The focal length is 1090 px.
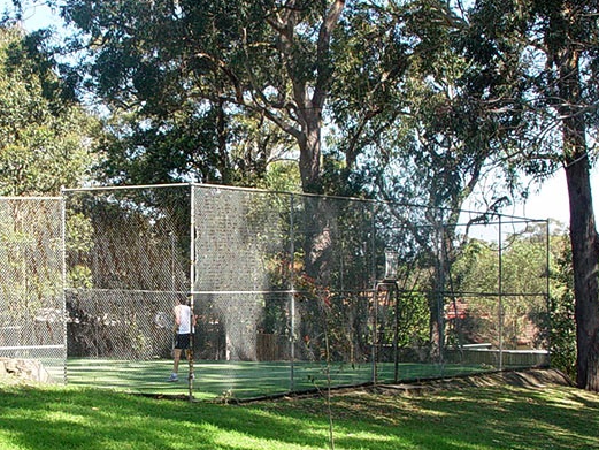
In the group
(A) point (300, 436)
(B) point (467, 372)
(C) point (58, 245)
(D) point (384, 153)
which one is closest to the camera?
(A) point (300, 436)

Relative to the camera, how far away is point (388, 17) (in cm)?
2590

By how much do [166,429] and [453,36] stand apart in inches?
440

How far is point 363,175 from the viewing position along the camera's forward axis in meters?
28.3

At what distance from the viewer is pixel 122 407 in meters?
12.8

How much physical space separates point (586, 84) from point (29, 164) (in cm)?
1697

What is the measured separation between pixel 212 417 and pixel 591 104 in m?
8.20

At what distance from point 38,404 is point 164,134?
61.6ft

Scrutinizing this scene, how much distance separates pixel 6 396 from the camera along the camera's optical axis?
12.7 m

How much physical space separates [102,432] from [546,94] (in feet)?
33.6

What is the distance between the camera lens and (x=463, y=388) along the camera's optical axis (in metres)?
20.5

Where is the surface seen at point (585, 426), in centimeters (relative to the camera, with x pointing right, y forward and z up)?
(443, 1779, -315)

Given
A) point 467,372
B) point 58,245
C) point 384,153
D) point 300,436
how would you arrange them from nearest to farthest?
1. point 300,436
2. point 58,245
3. point 467,372
4. point 384,153

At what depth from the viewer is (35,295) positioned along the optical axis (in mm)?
18301

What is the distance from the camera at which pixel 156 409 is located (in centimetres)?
1307

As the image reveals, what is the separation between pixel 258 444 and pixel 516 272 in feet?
42.6

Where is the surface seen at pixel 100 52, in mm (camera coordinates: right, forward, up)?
(-5409, 29424, 4718)

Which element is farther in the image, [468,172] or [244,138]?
[244,138]

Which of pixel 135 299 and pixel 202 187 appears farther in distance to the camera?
pixel 135 299

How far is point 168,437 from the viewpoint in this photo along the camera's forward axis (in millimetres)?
11209

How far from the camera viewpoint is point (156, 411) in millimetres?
12866

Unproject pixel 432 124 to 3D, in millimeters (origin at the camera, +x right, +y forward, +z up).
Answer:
(2398, 20363, 1820)

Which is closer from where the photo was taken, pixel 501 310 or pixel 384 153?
pixel 501 310
